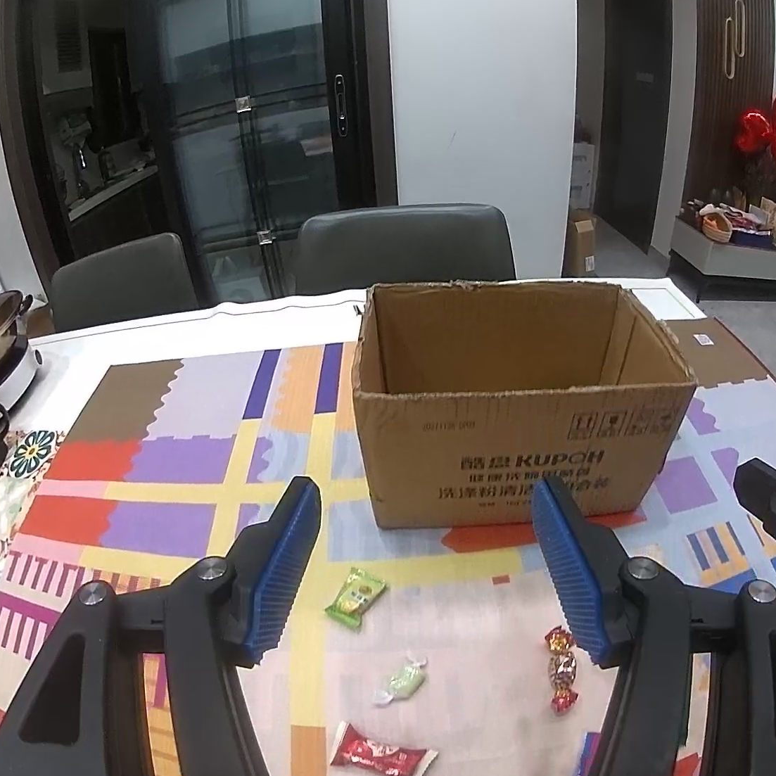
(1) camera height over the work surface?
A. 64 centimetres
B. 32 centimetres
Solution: B
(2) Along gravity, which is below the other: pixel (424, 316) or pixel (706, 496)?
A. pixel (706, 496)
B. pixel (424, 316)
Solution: A
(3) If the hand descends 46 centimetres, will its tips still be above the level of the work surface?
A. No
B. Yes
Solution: A
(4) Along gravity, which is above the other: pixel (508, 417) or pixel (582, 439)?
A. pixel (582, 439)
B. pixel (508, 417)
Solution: B
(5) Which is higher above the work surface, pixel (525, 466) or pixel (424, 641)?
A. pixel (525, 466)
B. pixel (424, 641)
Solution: A
